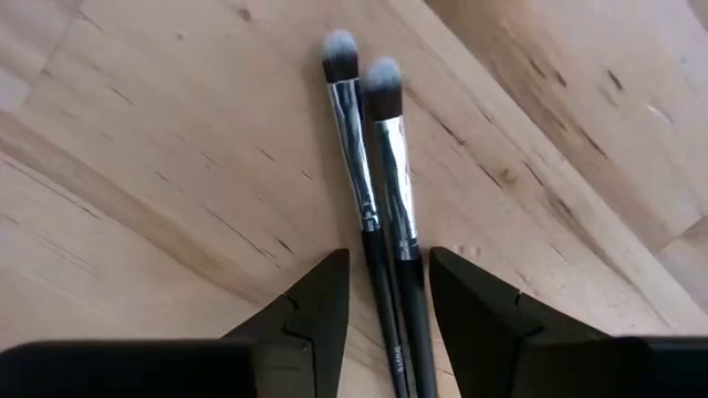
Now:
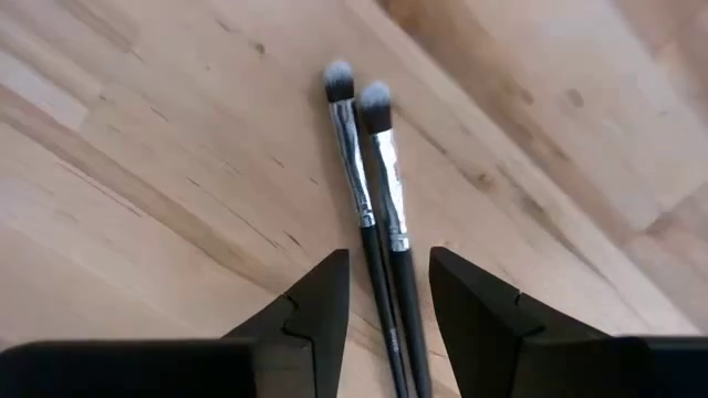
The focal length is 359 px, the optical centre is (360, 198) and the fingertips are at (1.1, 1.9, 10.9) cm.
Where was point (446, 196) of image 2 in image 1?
[463, 194]
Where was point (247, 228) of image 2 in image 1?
[229, 232]
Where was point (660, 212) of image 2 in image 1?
[700, 215]
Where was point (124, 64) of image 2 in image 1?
[74, 31]
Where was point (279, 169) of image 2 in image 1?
[268, 163]
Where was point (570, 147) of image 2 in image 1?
[607, 140]
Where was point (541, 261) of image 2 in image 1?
[566, 268]
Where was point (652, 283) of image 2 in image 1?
[684, 291]
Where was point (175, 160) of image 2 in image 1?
[140, 151]
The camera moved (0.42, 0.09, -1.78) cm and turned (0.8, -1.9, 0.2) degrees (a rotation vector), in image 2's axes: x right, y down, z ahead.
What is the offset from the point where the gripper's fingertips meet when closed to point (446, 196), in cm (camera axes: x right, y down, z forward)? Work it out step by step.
In image 1: (463, 194)
Lens distortion: small
Corrected for the turn = (463, 194) rotated by (-0.8, 1.9, -0.2) degrees = (476, 199)
Disparity in x = 476 - 446 = 30 px
Pixels from centre = 476 - 360 = 116 px
Depth = (focal length * move right - pixels from centre * move ahead) / disparity = (359 * 0.42 - 116 * (-1.78)) / 30 = (150.78 - (-206.48)) / 30 = 357.26 / 30 = 11.9 cm
Right of the camera = (x - centre x) * depth / focal length = (446 - 360) * 11.9 / 359 = 2.9 cm
Down from the camera = (y - centre y) * depth / focal length = (196 - 198) * 11.9 / 359 = -0.1 cm
Offset = (right, down, depth) - fingertips = (2.9, -0.1, 11.9) - (1.1, 1.9, 10.9) = (1.8, -2.0, 1.0) cm
Between the fingers? no
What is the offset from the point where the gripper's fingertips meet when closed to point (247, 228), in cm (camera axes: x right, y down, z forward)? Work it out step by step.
In image 1: (229, 232)
Lens distortion: small
Corrected for the turn = (229, 232) rotated by (-0.8, 1.9, -0.2) degrees = (242, 237)
Disparity in y = 237 - 228 = 9 px, too small to triangulate
Depth ≈ 12.1 cm
Right of the camera = (x - centre x) * depth / focal length = (247 - 360) * 12.1 / 359 = -3.8 cm
Down from the camera = (y - centre y) * depth / focal length = (228 - 198) * 12.1 / 359 = 1.0 cm
Offset = (right, down, depth) - fingertips = (-3.8, 1.0, 12.1) - (1.1, 1.9, 10.9) = (-4.9, -0.9, 1.2) cm
Between the fingers? maybe
